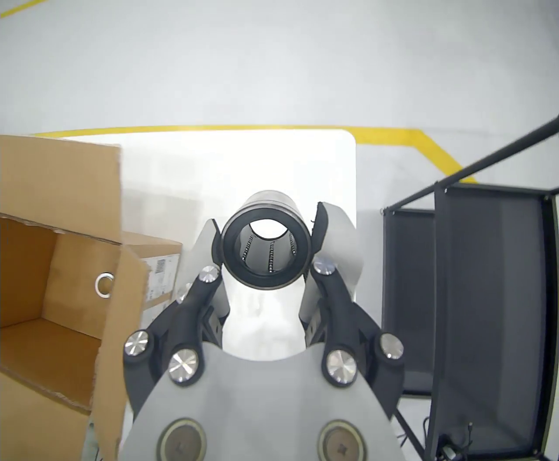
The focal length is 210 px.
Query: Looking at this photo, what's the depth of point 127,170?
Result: Looks like 46.1 centimetres.
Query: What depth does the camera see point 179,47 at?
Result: Roughly 122.7 centimetres.
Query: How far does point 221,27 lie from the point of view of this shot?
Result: Looks like 123.5 centimetres.
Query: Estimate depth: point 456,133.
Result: Roughly 101.6 centimetres.
